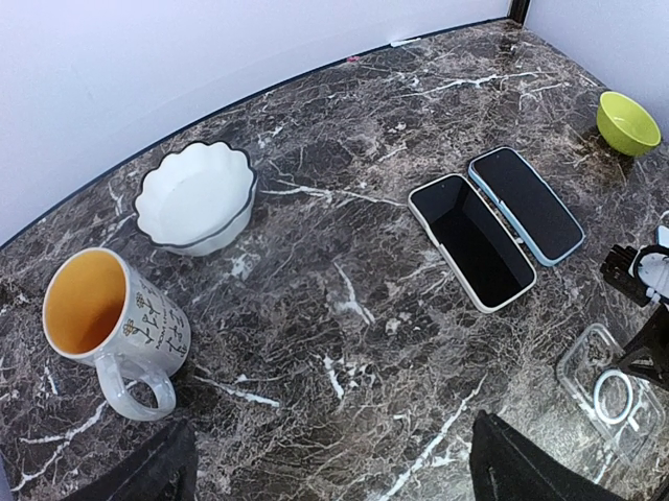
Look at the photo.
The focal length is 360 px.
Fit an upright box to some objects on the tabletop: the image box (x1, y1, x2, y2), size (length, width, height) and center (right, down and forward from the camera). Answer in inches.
- white fluted bowl: [135, 142, 257, 256]; [5.4, 5.3, 1.8]; [-5.8, -2.1, 14.5] in

